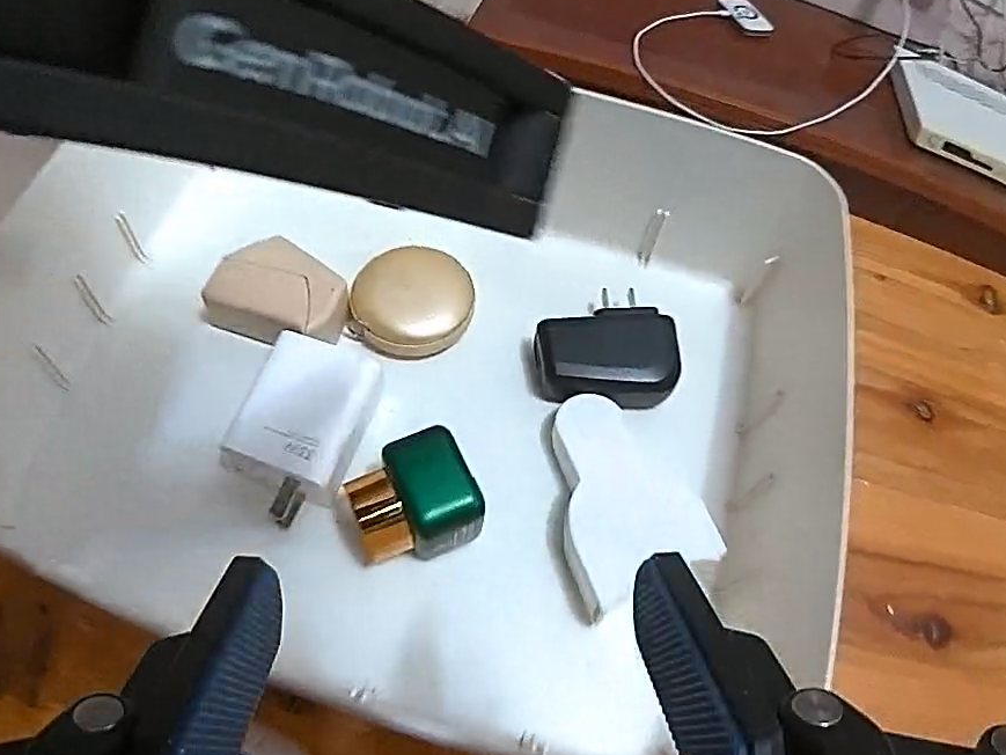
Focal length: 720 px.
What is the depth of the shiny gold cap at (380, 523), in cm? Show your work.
True span ≈ 3.0 cm
Edge pixels: (362, 475), (393, 556)
Span in pixels = √((393 − 362)² + (556 − 475)²) = 87 px
Distance = focal length × true span / span in pixels = 720 × 3.0 / 87 = 24.8 cm
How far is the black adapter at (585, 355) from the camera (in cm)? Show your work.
True span ≈ 5.9 cm
Edge pixels: (535, 362), (678, 344)
Span in pixels = √((678 − 535)² + (362 − 344)²) = 144 px
Distance = focal length × true span / span in pixels = 720 × 5.9 / 144 = 29.5 cm
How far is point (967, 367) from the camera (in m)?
0.32
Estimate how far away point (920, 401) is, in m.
0.30
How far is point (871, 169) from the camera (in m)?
0.84
